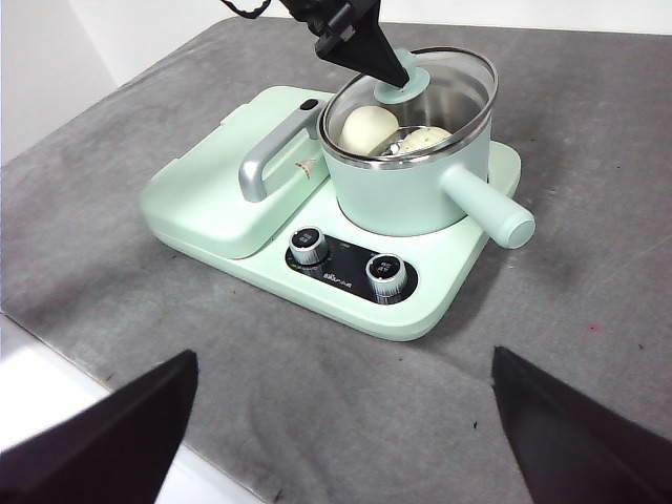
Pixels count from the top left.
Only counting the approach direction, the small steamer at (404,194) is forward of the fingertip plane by 29 cm.
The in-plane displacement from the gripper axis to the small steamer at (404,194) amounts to 5 cm to the right and 3 cm down.
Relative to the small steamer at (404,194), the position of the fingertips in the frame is lower.
